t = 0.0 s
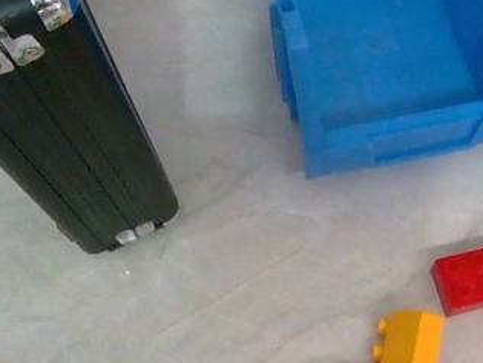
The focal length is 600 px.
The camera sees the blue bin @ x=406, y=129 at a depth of 14 inches.
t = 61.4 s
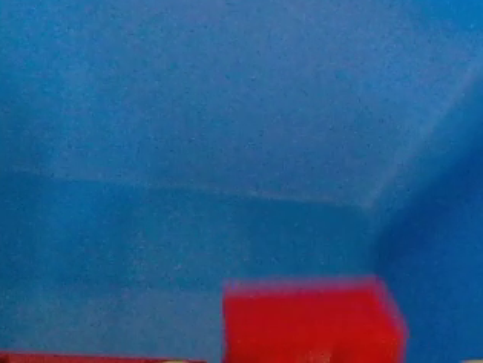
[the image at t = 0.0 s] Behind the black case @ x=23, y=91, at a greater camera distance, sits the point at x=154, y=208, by 5 inches.
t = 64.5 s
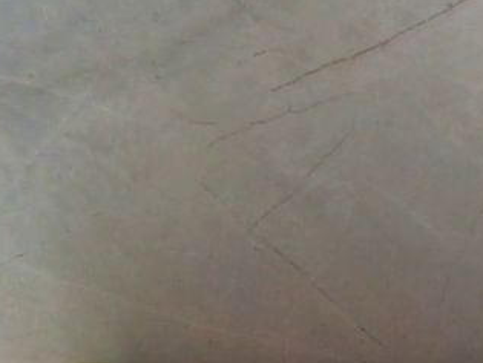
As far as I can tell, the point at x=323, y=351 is 4 inches from the camera.
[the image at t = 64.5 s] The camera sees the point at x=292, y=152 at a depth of 3 inches.
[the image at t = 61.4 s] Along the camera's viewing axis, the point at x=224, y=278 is 7 inches out.
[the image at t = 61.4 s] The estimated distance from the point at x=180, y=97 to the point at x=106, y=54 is 1 inch.
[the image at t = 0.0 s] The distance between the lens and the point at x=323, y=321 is 14 inches.
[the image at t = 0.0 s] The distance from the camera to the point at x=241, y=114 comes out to 17 inches.
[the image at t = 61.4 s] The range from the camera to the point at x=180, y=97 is 6 inches.
